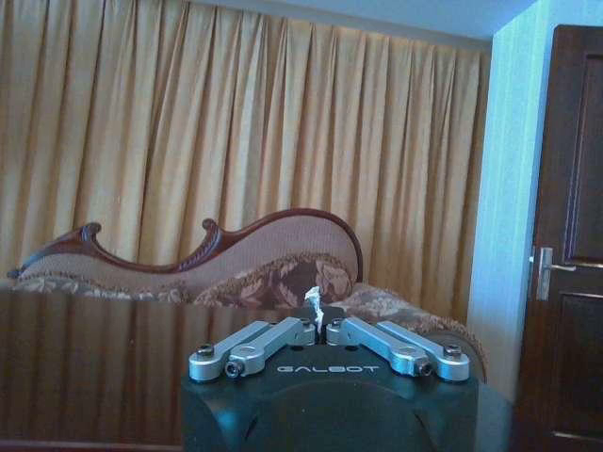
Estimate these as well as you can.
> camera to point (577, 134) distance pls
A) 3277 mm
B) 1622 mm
B) 1622 mm
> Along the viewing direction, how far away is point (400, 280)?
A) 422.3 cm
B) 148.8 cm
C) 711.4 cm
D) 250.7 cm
D) 250.7 cm
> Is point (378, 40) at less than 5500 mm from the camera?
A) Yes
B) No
A) Yes
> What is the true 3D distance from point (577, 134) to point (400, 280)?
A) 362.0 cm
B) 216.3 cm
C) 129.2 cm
C) 129.2 cm
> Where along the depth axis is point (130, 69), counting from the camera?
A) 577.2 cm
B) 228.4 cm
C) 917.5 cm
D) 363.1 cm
B) 228.4 cm
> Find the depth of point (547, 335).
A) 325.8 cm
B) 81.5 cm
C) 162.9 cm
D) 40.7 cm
C) 162.9 cm
